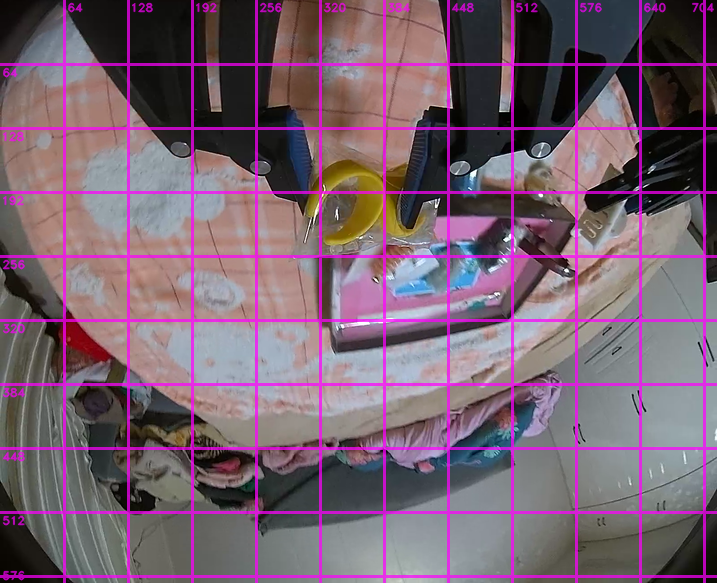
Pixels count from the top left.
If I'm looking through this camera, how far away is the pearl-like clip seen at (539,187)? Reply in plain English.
The estimated depth of the pearl-like clip seen at (539,187) from the camera is 23.6 centimeters.

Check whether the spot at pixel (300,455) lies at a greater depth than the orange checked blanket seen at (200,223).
yes

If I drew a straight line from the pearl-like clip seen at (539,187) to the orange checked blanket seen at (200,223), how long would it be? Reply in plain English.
The segment joining the pearl-like clip seen at (539,187) and the orange checked blanket seen at (200,223) has a length of 33.6 centimeters.

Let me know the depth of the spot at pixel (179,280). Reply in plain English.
Measured from the camera, the spot at pixel (179,280) is 24.6 centimeters away.

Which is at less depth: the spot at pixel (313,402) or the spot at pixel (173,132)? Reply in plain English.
Of the spot at pixel (313,402) and the spot at pixel (173,132), the shallower in depth is the spot at pixel (173,132).

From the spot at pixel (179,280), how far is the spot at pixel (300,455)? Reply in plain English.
In the real scene, the spot at pixel (179,280) and the spot at pixel (300,455) are separated by 136.3 centimeters, point to point.

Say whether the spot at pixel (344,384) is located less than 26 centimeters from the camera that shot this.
no

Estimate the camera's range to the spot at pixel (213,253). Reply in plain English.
Looking through the camera, the spot at pixel (213,253) is about 23.3 centimeters away.

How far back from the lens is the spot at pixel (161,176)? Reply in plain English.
The camera is separated from the spot at pixel (161,176) by 16.3 centimeters.

